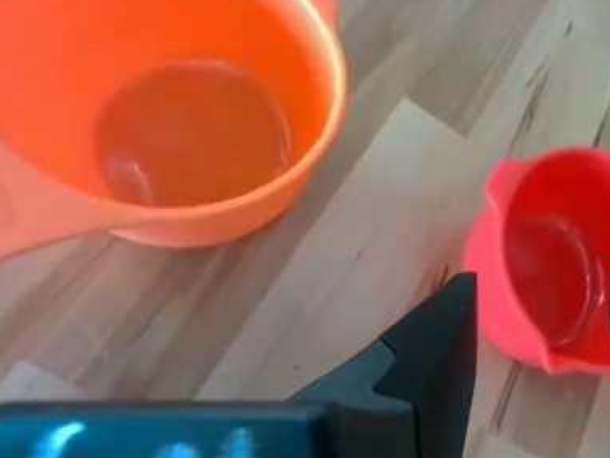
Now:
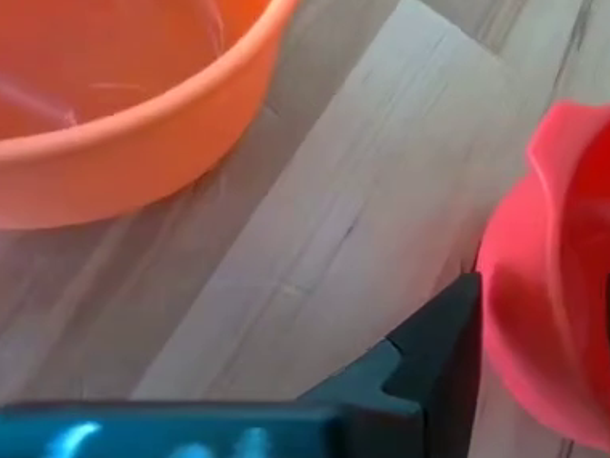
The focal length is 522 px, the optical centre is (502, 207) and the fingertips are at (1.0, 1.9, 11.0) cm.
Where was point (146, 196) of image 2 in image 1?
[234, 234]
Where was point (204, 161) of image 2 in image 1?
[272, 214]
